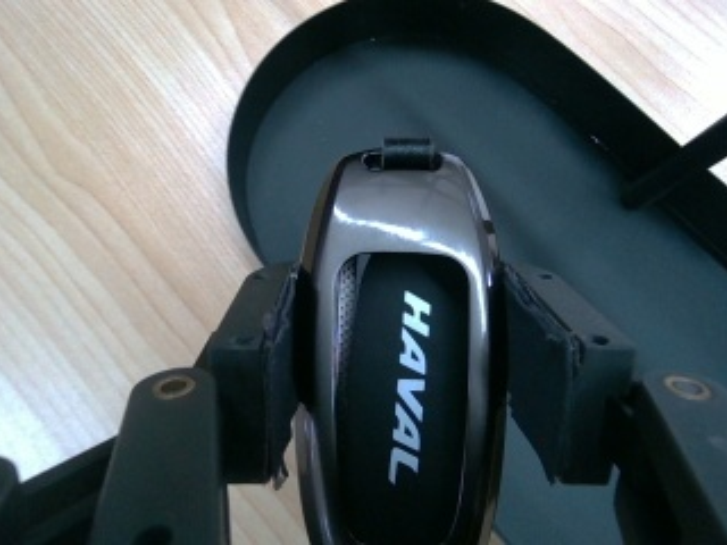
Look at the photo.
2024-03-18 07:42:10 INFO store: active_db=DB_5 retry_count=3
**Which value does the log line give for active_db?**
The log line gives active_db as DB_5.

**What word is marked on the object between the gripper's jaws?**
The object is marked with the word "HAVAL".

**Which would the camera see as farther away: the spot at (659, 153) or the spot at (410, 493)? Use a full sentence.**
Seen from the camera, of the spot at (659, 153) and the spot at (410, 493) the further one is the spot at (659, 153).

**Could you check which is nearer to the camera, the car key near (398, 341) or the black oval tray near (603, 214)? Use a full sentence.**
From the camera's viewpoint, the closer of the car key near (398, 341) and the black oval tray near (603, 214) is the car key.

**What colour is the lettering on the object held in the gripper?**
Silvery white

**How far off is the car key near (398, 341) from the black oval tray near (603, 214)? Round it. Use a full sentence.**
The actual distance between the black oval tray near (603, 214) and the car key near (398, 341) is close to 17 cm.

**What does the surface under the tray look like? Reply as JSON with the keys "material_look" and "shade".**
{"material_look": "wood grain", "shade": "light"}

